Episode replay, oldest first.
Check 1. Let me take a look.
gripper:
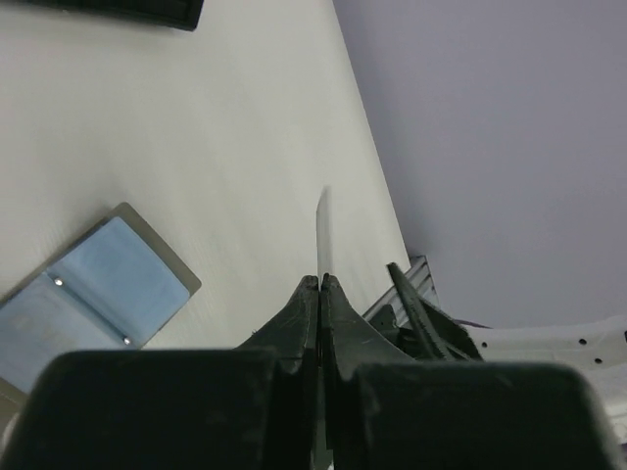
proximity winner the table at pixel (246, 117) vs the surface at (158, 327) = the surface at (158, 327)
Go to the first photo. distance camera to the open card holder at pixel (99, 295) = 29.7 centimetres
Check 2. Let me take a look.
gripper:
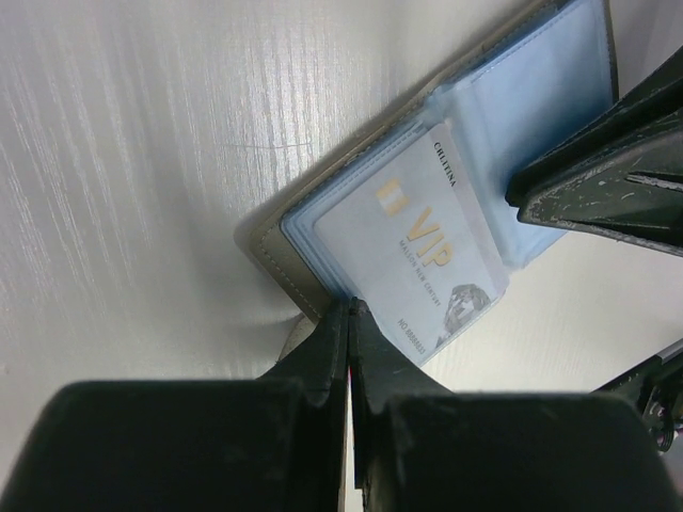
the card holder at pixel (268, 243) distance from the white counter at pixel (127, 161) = 4.5 centimetres
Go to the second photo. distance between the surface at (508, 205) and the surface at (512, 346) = 10.0 centimetres
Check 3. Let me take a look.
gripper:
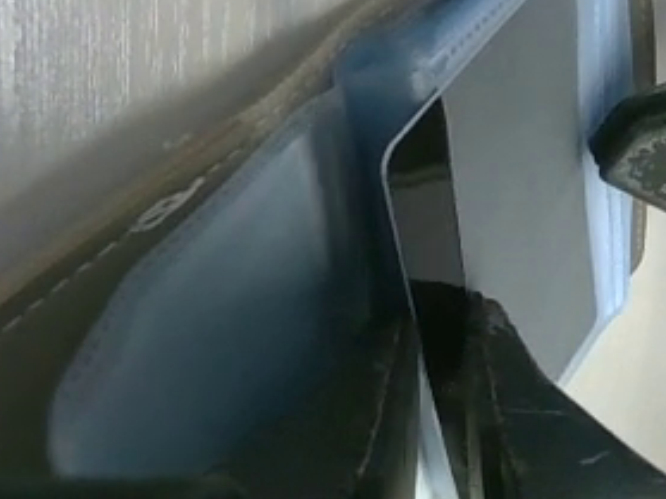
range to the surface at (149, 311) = 10.4 centimetres
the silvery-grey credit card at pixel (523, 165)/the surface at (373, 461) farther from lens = the silvery-grey credit card at pixel (523, 165)
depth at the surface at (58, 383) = 10.3 centimetres
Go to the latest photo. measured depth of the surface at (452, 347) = 14.3 centimetres
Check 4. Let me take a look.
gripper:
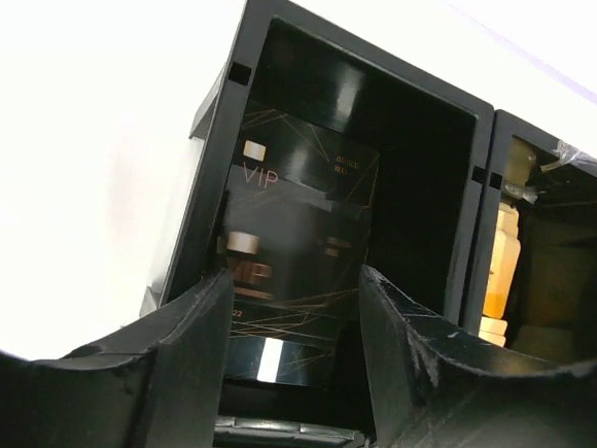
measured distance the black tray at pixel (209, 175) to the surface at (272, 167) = 7.9 centimetres
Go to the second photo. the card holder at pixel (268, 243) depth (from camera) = 13.1 centimetres
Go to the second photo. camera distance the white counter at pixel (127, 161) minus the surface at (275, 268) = -3.2 centimetres
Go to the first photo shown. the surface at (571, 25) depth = 59.5 centimetres
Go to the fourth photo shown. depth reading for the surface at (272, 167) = 21.3 centimetres
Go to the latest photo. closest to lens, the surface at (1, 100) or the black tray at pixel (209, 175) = the black tray at pixel (209, 175)
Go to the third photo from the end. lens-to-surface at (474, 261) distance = 16.9 centimetres
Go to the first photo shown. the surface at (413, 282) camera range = 78.5 centimetres
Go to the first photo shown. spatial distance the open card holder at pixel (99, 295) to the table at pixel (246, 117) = 28.4 centimetres
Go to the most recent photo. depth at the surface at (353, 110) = 20.0 centimetres
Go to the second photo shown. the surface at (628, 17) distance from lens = 17.3 centimetres
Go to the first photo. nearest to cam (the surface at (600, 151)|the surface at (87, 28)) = the surface at (87, 28)
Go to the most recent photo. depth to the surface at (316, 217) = 22.2 centimetres
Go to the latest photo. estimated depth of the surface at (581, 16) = 30.2 centimetres
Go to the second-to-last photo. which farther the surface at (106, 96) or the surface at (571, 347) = the surface at (571, 347)
